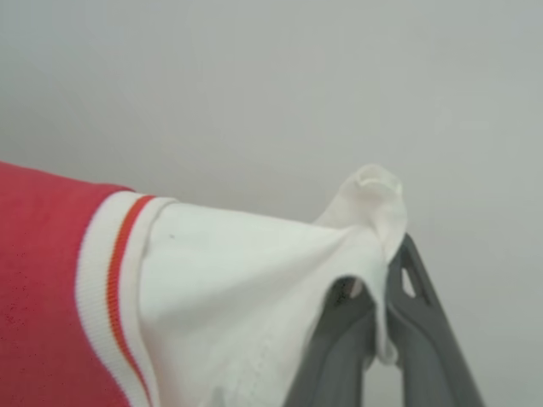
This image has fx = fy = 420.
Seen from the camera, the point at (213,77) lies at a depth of 0.378m.
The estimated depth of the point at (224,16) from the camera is 0.358m.
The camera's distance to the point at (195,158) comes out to 0.407m.
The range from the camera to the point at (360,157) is 0.367m.
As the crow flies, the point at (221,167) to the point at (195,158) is 0.024m.
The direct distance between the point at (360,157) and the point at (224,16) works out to 0.158m.
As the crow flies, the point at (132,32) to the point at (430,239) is 0.313m.
